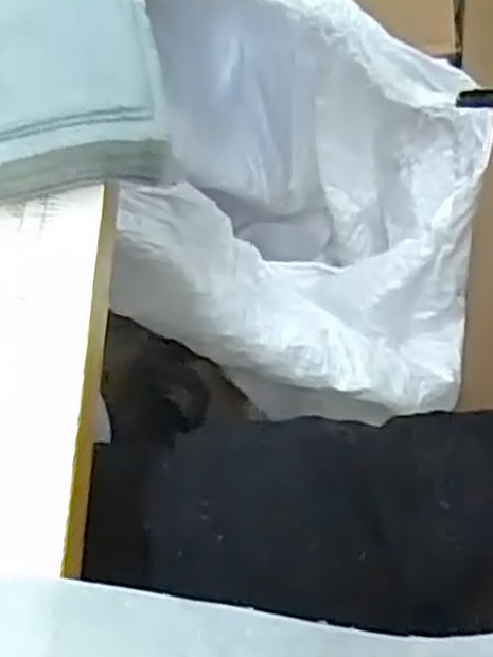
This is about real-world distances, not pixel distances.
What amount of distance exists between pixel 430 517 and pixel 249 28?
0.47 meters

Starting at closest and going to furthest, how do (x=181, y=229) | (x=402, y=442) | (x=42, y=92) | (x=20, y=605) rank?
(x=20, y=605) < (x=42, y=92) < (x=402, y=442) < (x=181, y=229)

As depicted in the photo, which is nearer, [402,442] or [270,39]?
[402,442]

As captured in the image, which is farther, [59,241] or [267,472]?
[267,472]

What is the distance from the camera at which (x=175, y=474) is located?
0.48 metres

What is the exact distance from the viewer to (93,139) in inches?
13.52

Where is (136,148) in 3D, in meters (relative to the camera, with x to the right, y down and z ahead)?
(-0.046, -0.076, 0.356)

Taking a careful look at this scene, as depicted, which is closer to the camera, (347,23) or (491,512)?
(491,512)

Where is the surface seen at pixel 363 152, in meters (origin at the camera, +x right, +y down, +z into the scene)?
(0.119, -0.180, 0.875)

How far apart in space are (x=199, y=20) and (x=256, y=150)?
183mm

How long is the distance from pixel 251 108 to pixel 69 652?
25.13 inches

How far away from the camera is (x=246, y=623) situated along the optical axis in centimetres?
31.2

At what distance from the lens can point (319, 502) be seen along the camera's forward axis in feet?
1.54

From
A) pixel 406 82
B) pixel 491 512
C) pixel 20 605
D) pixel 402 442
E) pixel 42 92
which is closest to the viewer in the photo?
pixel 20 605

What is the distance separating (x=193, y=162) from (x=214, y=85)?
4.24 inches

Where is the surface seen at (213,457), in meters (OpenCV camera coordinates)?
(-0.019, 0.075, 0.491)

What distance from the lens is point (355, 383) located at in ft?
2.32

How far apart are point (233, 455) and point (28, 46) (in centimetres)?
25.3

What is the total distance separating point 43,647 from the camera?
293mm

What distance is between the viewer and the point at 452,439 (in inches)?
19.67

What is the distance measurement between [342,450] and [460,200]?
1.135ft

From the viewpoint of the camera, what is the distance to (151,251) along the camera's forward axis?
631 millimetres

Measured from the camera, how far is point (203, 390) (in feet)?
3.44
